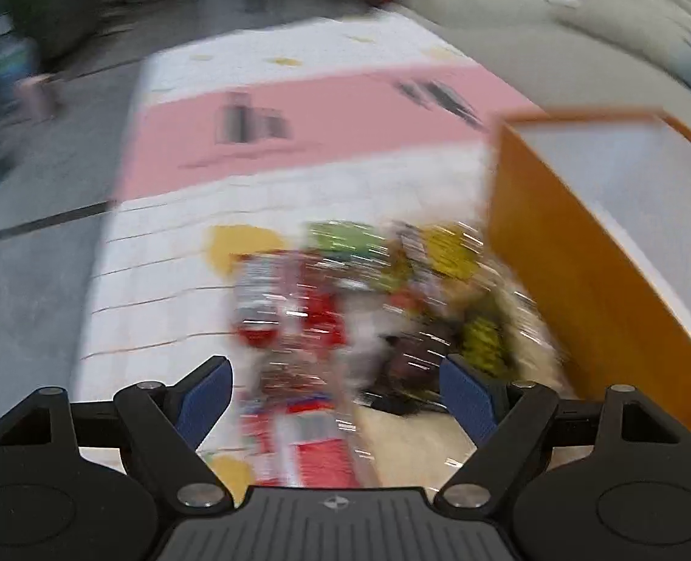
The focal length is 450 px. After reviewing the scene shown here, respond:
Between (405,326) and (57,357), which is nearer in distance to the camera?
(405,326)

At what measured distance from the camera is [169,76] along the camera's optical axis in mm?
773

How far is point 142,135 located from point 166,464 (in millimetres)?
636

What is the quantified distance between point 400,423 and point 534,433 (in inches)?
7.13

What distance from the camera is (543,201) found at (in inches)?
11.15

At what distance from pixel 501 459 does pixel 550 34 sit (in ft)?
3.68

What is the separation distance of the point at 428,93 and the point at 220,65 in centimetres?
41.7

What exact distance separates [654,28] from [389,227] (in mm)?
857

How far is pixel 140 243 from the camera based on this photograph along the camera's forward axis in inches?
16.50

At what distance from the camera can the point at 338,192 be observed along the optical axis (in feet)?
1.51

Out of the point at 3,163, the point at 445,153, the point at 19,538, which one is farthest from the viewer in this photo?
the point at 3,163

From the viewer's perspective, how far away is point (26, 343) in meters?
0.81

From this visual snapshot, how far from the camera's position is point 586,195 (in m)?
0.41

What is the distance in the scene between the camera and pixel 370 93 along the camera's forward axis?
0.64 meters

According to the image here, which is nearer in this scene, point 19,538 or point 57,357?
point 19,538

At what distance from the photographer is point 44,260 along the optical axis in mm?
1001

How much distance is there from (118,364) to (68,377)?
58.5 centimetres

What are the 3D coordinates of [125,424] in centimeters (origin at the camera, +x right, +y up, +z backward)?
(-4.3, -2.9, -8.0)

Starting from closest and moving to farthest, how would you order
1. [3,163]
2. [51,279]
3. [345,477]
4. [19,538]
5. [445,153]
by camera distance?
[19,538], [345,477], [445,153], [51,279], [3,163]

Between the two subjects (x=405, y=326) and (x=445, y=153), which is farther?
(x=445, y=153)

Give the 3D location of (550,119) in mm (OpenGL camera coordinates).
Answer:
(175, 134, -340)

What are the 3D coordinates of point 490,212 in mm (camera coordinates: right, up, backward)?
(123, 57, -370)

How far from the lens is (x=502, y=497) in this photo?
0.06m
